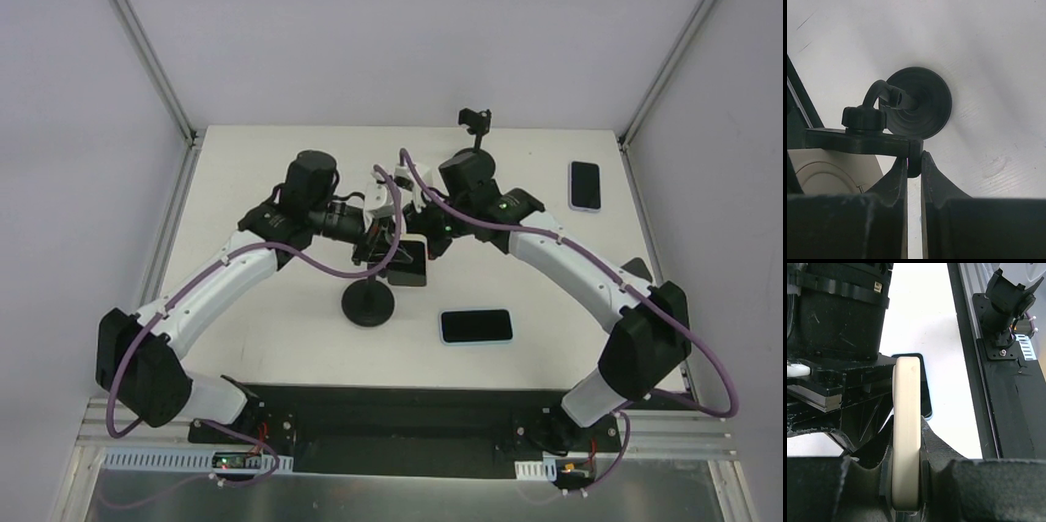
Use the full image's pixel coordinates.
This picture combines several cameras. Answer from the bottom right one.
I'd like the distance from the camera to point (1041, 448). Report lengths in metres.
0.403 metres

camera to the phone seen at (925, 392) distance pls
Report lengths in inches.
16.6 inches

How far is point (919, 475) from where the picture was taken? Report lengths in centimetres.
8.8 centimetres

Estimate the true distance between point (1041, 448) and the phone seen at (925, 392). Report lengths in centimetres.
24.4 centimetres

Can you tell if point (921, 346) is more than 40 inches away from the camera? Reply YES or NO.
NO

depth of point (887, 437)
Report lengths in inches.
4.0 inches

